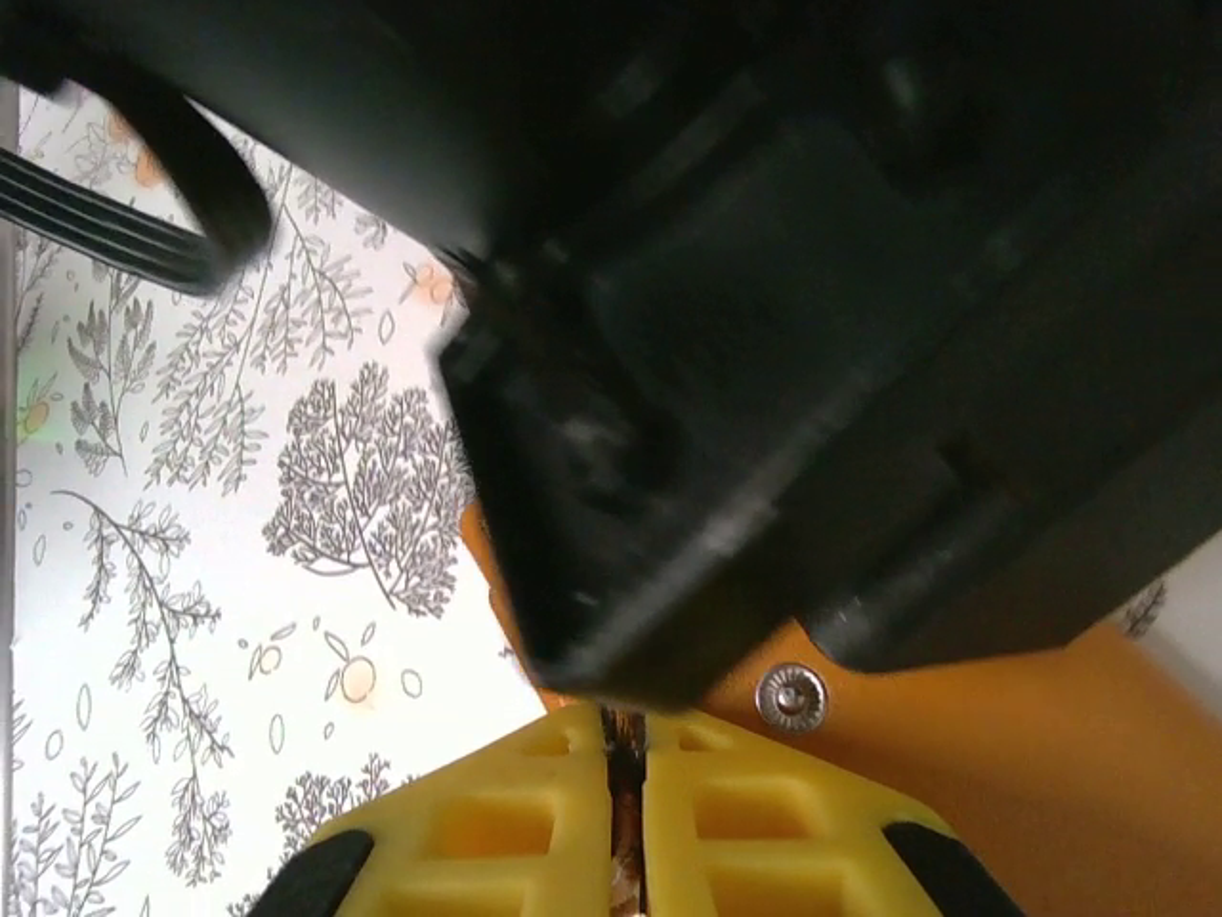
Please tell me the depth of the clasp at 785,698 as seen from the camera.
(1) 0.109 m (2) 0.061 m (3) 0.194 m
(1) 0.109 m
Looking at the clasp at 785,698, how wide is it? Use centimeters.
1.0 cm
